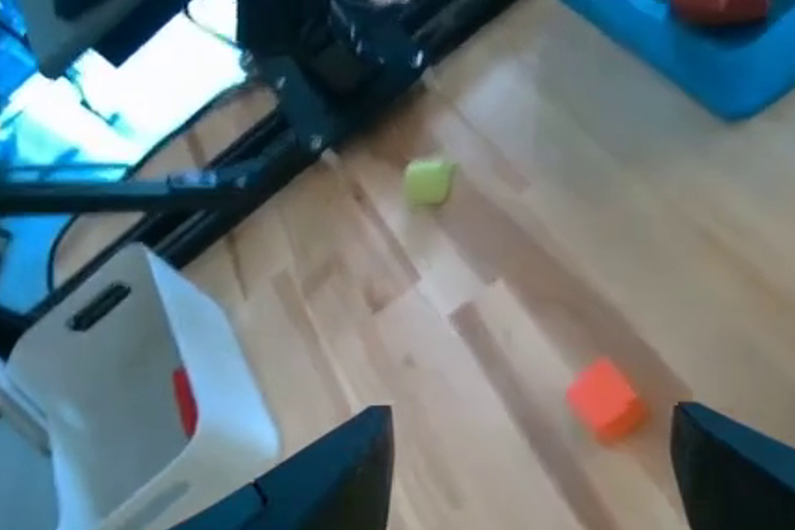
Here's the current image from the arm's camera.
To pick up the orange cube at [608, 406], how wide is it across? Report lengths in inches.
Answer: about 1.2 inches
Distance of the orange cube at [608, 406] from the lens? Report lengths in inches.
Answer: about 12.0 inches
